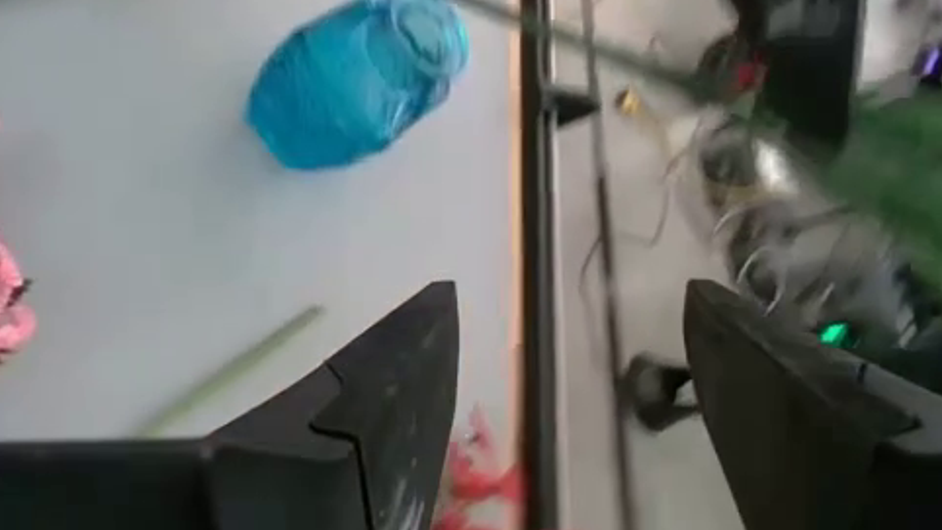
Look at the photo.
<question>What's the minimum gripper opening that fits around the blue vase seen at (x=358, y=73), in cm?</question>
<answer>6.7 centimetres</answer>
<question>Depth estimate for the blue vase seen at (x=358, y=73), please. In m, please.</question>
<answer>0.299 metres</answer>
